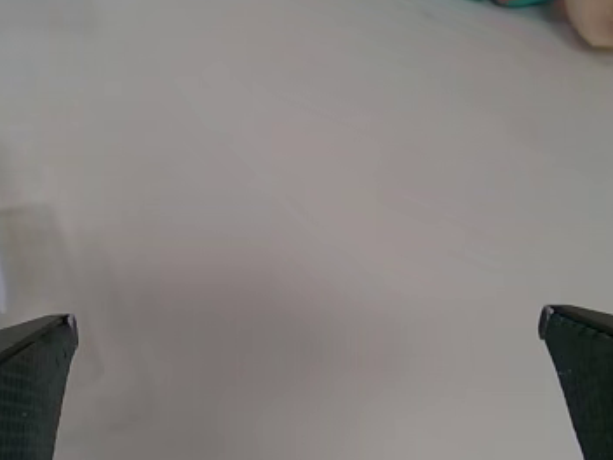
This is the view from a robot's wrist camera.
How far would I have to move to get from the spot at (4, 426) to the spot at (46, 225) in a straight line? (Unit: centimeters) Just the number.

24.1

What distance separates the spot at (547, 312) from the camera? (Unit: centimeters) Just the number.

10.6

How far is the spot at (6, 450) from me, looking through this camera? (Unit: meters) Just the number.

0.072

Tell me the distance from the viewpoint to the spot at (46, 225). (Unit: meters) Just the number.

0.297

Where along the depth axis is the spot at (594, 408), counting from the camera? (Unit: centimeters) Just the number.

9.1

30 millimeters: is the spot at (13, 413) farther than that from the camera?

Yes.

